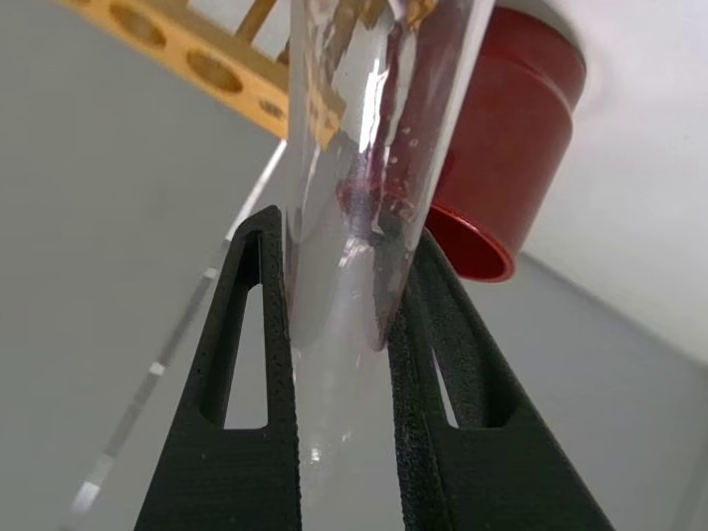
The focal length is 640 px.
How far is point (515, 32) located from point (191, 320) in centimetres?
27.1

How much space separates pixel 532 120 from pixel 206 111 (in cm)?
24.8

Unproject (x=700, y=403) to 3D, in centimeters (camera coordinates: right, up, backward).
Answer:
(27.9, -11.2, -55.8)

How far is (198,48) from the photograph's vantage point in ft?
0.674

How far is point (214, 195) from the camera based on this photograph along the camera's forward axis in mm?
428

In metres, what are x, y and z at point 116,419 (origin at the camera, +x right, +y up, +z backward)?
(-0.155, -0.100, -0.404)

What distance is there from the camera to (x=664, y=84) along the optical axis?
264mm

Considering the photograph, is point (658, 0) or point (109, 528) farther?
point (109, 528)

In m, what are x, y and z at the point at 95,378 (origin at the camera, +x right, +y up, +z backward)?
(-0.168, -0.073, -0.400)

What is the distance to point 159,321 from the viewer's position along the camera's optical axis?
16.34 inches

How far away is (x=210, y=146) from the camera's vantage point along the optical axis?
16.85 inches

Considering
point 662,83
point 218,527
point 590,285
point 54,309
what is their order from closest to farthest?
point 218,527
point 662,83
point 54,309
point 590,285

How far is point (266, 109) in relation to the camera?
0.738ft

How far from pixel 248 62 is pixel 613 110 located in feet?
0.559

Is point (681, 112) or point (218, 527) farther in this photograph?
point (681, 112)

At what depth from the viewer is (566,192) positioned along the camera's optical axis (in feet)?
1.258

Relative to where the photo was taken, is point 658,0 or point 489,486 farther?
point 658,0

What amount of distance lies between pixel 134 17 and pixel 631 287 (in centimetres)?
38.5

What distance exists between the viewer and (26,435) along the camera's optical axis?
1.264 feet

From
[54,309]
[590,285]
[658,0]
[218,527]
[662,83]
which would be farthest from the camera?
[590,285]

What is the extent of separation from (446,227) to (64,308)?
0.819ft

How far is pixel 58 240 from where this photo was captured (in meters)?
0.394

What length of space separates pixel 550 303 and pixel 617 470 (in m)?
0.144
